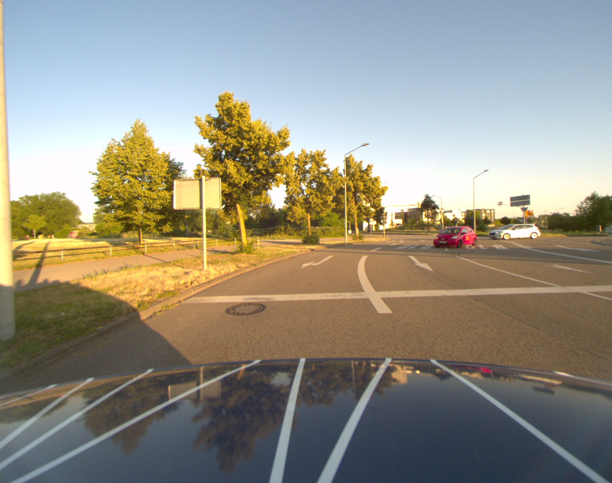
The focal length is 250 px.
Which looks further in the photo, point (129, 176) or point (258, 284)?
point (129, 176)

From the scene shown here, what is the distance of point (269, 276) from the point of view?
9.23 m

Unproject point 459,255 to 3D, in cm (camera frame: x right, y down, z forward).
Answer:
(773, 70, 1295)

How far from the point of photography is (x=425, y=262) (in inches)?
428

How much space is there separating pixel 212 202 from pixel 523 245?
20.7m

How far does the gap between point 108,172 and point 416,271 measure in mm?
18061

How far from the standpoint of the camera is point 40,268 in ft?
35.0

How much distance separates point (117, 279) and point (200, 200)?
3.77 meters

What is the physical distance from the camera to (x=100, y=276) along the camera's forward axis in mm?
8545

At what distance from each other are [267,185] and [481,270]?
11804 millimetres

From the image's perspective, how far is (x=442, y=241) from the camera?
17558 millimetres

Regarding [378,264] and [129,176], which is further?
[129,176]

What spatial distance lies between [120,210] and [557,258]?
2354cm

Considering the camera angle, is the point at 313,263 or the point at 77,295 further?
the point at 313,263

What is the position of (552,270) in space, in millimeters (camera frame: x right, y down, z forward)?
(7874, 911, 8245)

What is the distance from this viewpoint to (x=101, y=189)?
15.2 metres

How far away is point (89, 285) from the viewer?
7640 mm

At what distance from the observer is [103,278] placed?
8624mm

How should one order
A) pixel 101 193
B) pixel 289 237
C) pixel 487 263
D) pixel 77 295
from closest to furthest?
pixel 77 295
pixel 487 263
pixel 101 193
pixel 289 237

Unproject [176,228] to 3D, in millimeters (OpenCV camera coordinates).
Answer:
(-26384, -2636, 51563)

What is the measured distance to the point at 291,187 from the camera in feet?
70.3

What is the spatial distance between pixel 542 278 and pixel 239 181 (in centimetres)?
1224

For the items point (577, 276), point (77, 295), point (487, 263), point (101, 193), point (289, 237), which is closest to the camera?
point (77, 295)
